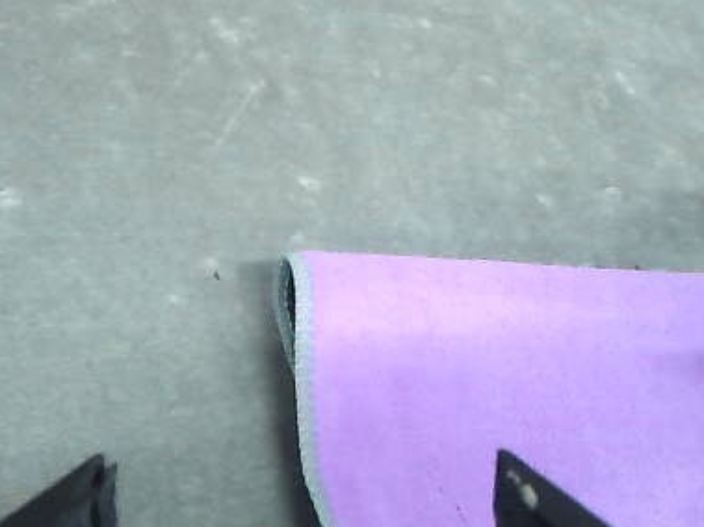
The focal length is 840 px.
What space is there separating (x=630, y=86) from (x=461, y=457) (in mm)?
303

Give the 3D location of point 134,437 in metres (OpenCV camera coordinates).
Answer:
(-0.072, 0.057, 0.274)

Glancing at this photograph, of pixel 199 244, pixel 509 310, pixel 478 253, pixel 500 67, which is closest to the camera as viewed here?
pixel 199 244

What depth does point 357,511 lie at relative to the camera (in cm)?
27.9

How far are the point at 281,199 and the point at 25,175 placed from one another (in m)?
0.10

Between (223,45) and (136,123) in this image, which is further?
(223,45)

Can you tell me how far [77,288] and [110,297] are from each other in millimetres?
12

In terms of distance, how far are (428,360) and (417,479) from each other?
48 mm

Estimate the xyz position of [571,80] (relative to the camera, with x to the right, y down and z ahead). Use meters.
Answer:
(0.126, -0.105, 0.499)

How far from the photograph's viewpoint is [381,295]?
0.32m

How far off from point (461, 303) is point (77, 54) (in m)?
0.19

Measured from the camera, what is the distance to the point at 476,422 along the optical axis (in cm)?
32.4

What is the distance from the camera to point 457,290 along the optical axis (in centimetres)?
34.4

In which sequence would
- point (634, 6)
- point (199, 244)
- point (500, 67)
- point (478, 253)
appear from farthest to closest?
point (634, 6) → point (500, 67) → point (478, 253) → point (199, 244)

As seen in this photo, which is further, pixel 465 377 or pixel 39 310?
pixel 465 377

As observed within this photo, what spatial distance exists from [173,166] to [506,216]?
0.16m

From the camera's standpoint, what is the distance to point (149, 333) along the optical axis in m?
0.30

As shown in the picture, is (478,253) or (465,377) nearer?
(465,377)

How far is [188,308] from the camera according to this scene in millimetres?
310

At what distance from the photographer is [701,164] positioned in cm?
50.6

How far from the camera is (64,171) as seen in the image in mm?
321

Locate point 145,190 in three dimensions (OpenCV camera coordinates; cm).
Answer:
(-8.2, -2.9, 33.2)

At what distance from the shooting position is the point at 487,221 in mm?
404
